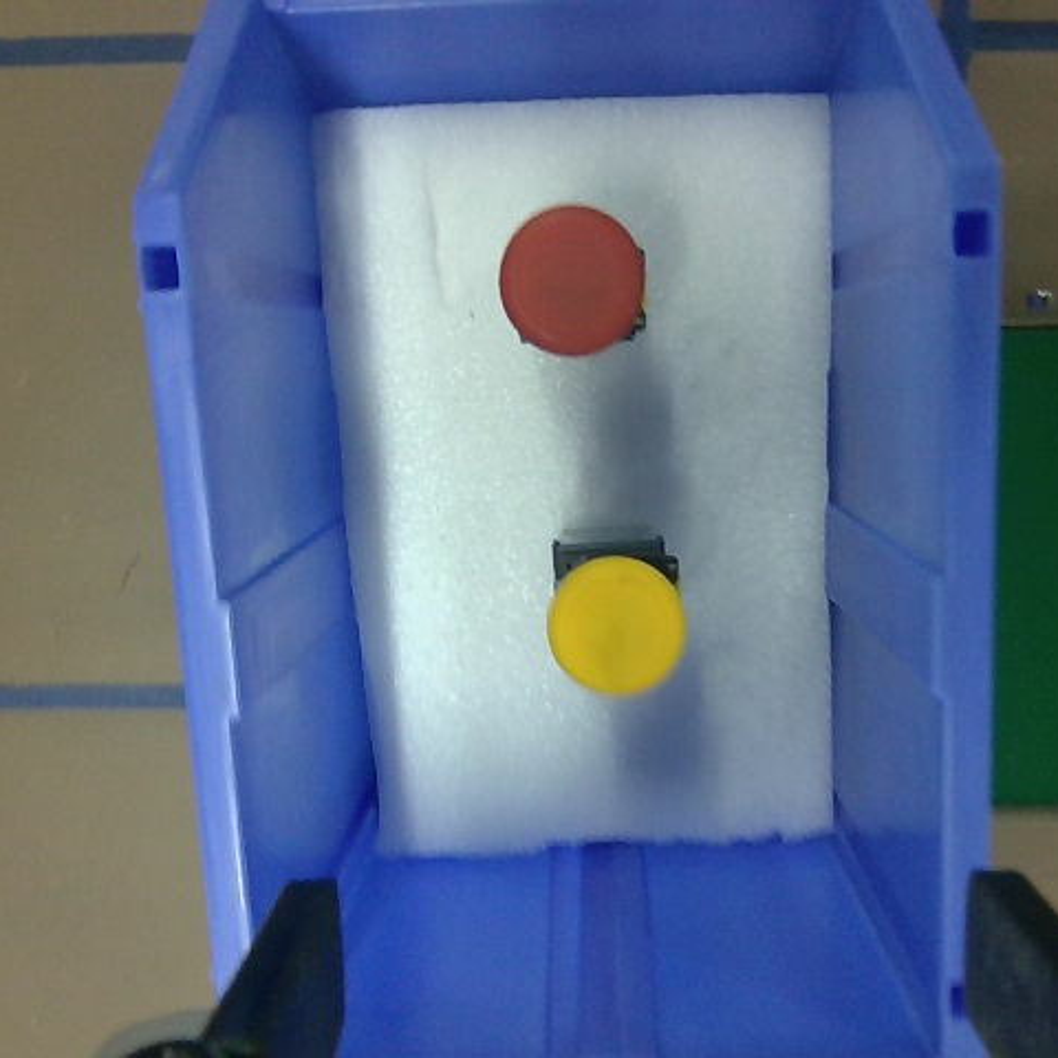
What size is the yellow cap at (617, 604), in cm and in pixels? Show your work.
Real size ≈ 3.8 cm
Edges: (617, 556), (617, 693)
Size in pixels = 693 - 556 = 137 px
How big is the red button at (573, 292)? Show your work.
Real size ≈ 3.7 cm
Edges: (573, 206), (573, 353)
Size in pixels = 353 - 206 = 147 px
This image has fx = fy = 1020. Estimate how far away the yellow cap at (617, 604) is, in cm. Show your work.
Depth = focal length * real size / size in pixels = 1020 * 3.8 / 137 = 28.3 cm
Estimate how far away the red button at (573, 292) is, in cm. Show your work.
Depth = focal length * real size / size in pixels = 1020 * 3.7 / 147 = 25.7 cm
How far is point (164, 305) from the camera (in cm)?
24.3
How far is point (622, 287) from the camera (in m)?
0.26
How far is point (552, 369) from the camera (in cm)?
34.3
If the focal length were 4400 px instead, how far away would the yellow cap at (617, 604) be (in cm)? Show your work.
Depth = focal length * real size / size in pixels = 4400 * 3.8 / 137 = 122.0 cm
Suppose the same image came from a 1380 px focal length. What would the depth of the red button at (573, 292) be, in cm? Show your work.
Depth = focal length * real size / size in pixels = 1380 * 3.7 / 147 = 34.7 cm
